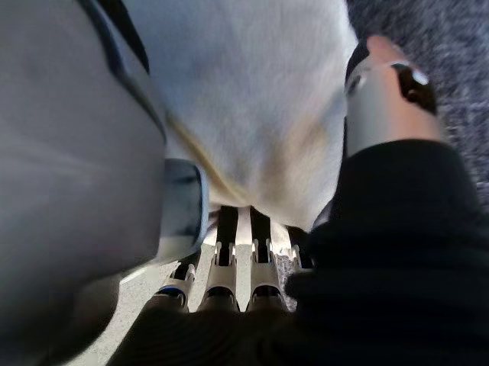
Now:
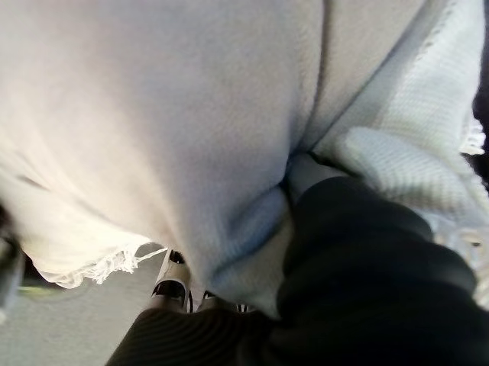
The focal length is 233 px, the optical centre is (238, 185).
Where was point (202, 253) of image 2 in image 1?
moved
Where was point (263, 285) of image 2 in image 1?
moved
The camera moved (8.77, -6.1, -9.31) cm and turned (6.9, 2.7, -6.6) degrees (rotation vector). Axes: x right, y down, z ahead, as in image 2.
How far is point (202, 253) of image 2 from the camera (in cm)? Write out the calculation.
In image 1: it moved, so can't triangulate
Estimated depth ≈ 6.7 cm
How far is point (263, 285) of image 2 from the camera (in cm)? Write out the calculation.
In image 1: it moved, so can't triangulate
Estimated depth ≈ 6.4 cm
